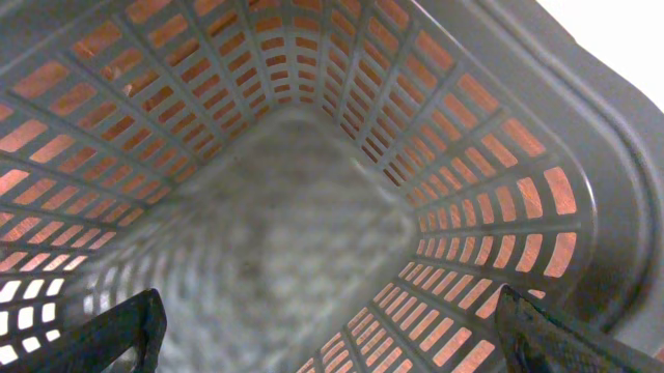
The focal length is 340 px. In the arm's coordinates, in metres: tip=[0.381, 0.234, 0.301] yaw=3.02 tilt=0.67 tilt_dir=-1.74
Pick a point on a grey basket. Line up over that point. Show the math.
Grey basket: pixel (443, 145)
Where the gripper would land: (323, 272)
Error right in the image: about 0.087 m
Error up in the image: about 0.097 m
Image right, in the arm's axes = (cos(yaw), sin(yaw)) = (cos(3.02), sin(3.02)) = (-0.993, 0.121)
Image up, in the arm's axes = (-sin(yaw), cos(yaw)) = (-0.121, -0.993)
Move = error right * image right + error up * image up = 0.087 * (-0.993, 0.121) + 0.097 * (-0.121, -0.993) = (-0.098, -0.086) m
Target = tip + move = (0.381, 0.234) + (-0.098, -0.086) = (0.283, 0.148) m
Distance to move = sqrt((-0.098)^2 + (-0.086)^2) = 0.130 m
Lined up already (within 0.02 m)? 0.130 >= 0.02, so no
